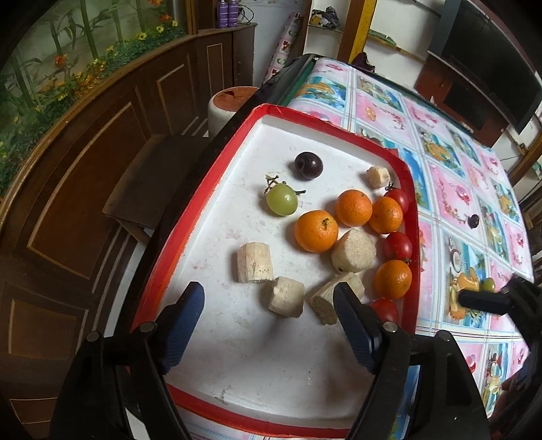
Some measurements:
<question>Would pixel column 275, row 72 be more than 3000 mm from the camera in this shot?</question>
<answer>No.</answer>
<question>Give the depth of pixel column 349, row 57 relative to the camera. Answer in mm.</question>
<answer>971 mm.</answer>
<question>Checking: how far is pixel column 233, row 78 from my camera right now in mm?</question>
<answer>1108 mm.</answer>
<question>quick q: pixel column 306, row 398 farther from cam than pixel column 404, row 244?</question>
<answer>No.</answer>
